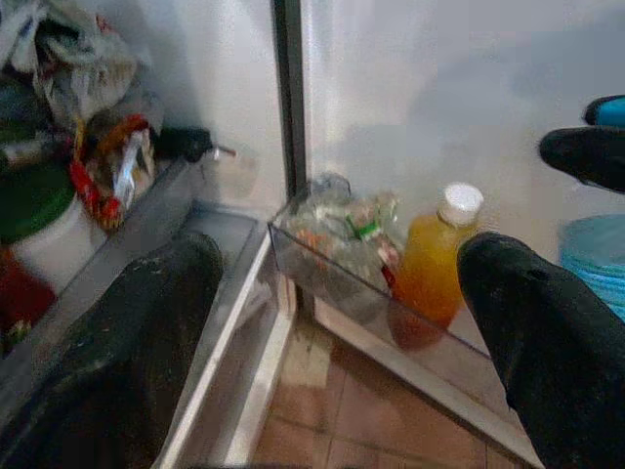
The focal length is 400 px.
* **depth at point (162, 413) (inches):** 3
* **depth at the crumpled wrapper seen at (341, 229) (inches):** 17
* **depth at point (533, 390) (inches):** 3
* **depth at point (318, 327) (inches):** 32
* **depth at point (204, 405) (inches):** 17
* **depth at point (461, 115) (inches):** 14
